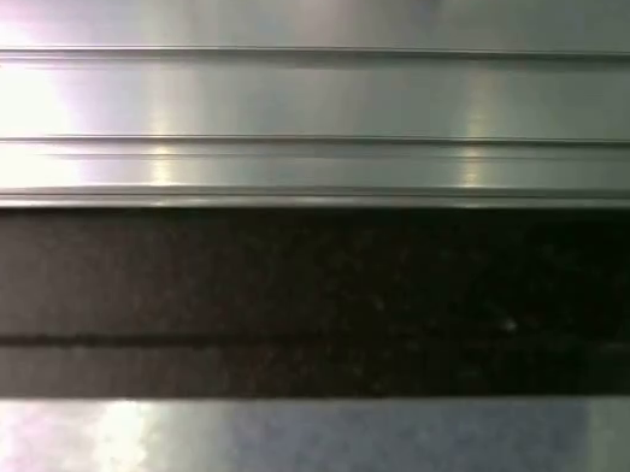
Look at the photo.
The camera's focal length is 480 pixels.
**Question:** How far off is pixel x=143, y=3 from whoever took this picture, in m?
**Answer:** 0.206 m

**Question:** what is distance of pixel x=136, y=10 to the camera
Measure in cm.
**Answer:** 20.6 cm

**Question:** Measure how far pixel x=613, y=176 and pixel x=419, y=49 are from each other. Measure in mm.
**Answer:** 113 mm

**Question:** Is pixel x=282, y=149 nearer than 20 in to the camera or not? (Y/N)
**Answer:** Y

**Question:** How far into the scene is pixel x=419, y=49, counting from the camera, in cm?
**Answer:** 21.1 cm

